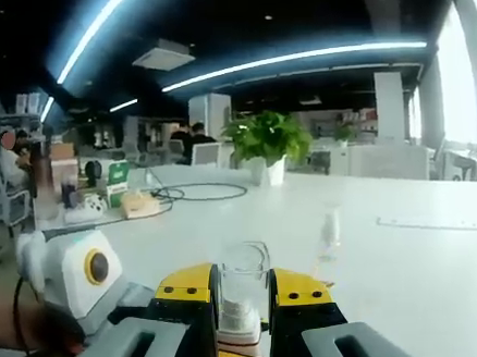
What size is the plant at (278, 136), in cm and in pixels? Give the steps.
True size: about 29.6 cm
Endpoints: (234, 145), (306, 131)
Size in the image = sqrt((306 - 234)^2 + (145 - 131)^2) = 73 px
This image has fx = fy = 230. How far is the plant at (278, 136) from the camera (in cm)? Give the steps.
Depth = focal length * true size / size in the image = 230 * 29.6 / 73 = 93.3 cm
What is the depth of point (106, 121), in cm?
478.7
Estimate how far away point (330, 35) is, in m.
3.085
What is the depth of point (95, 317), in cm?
10.8
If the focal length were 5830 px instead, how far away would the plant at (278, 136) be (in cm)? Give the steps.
Depth = focal length * true size / size in the image = 5830 * 29.6 / 73 = 2363.9 cm
